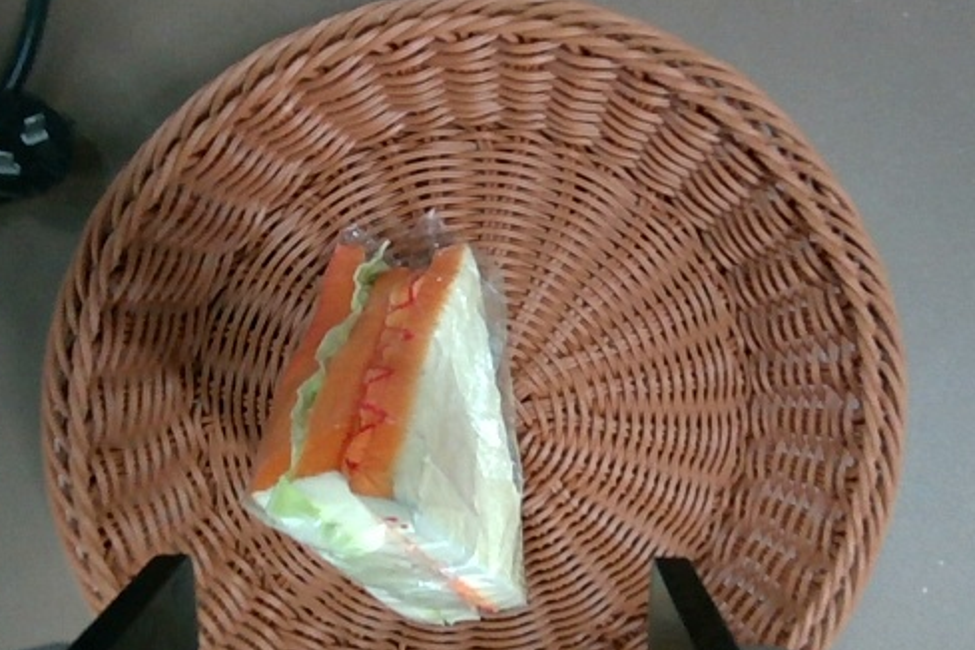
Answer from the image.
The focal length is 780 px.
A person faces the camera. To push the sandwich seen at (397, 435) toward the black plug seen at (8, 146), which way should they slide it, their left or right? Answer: Right.
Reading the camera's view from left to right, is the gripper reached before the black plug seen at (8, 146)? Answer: No.
